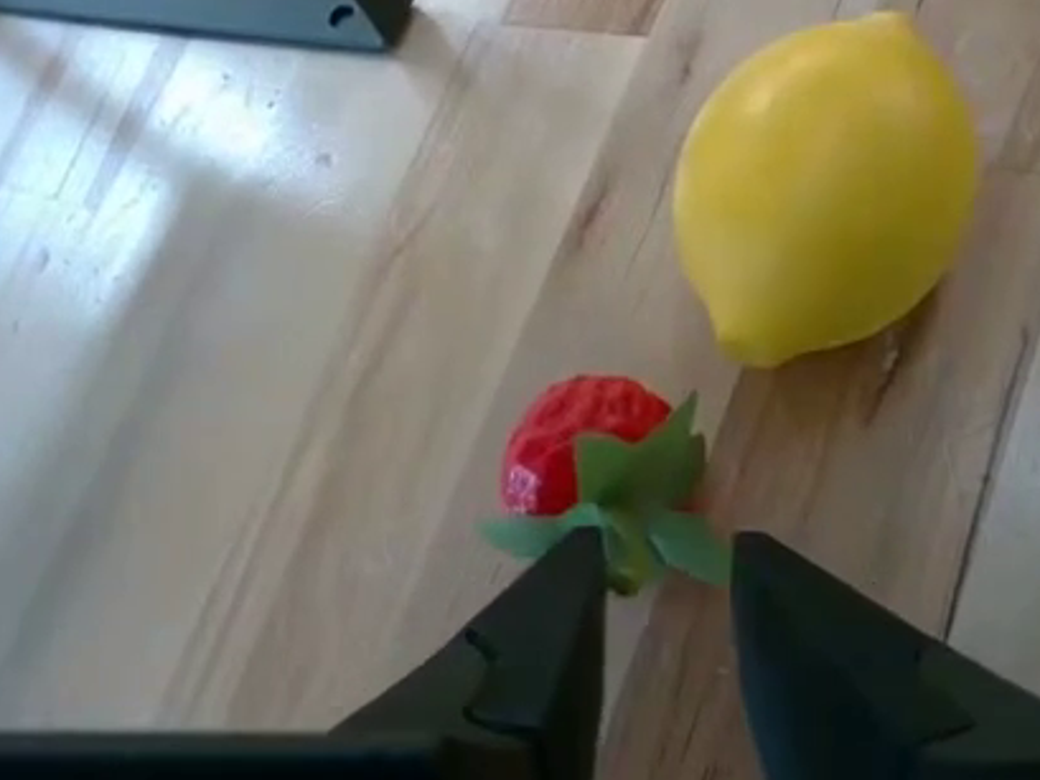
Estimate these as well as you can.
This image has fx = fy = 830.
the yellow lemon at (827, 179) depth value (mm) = 114
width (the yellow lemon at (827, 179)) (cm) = 4
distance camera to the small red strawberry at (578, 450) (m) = 0.11
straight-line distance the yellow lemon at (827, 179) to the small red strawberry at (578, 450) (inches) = 2
